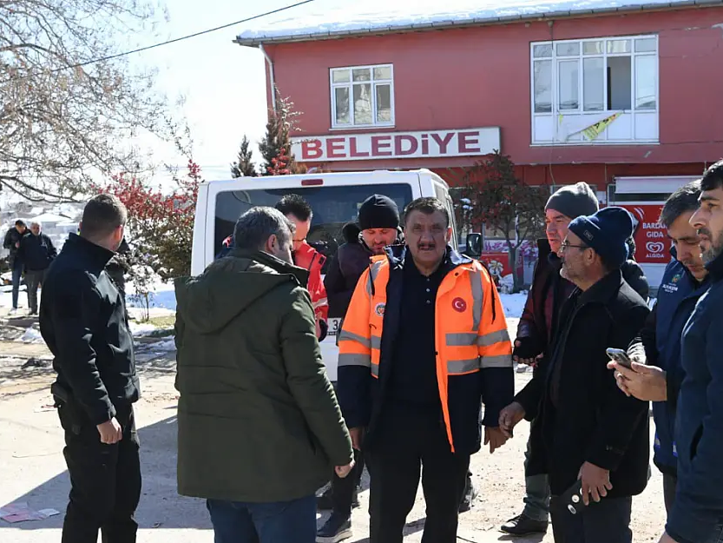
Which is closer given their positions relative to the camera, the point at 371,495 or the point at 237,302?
the point at 237,302

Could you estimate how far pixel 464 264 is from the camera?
378 cm

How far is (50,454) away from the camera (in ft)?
22.4

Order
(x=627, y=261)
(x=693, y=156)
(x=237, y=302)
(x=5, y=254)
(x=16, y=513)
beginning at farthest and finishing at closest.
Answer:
(x=5, y=254)
(x=693, y=156)
(x=16, y=513)
(x=627, y=261)
(x=237, y=302)

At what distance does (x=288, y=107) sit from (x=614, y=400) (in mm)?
18343

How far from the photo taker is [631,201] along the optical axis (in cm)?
2070

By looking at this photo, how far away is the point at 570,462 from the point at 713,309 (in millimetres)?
1295

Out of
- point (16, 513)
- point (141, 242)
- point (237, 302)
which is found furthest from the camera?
point (141, 242)

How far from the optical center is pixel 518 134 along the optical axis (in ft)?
69.6

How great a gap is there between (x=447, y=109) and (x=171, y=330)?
1108cm

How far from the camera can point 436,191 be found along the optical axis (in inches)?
260

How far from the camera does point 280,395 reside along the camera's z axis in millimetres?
3175

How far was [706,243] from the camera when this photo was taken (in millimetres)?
2370

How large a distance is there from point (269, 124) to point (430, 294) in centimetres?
1452

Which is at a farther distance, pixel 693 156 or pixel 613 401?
pixel 693 156

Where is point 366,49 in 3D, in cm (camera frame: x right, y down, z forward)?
(14, -602, 2199)

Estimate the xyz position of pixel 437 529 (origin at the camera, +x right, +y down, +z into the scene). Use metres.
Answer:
(0.35, 1.19, 3.72)

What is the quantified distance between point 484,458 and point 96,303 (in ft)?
11.7

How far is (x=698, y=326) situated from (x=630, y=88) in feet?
65.0

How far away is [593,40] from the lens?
67.4 feet

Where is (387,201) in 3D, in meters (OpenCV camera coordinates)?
(0.16, -0.43, 4.95)

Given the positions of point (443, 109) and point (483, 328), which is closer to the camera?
point (483, 328)

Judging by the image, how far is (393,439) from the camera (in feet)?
12.1
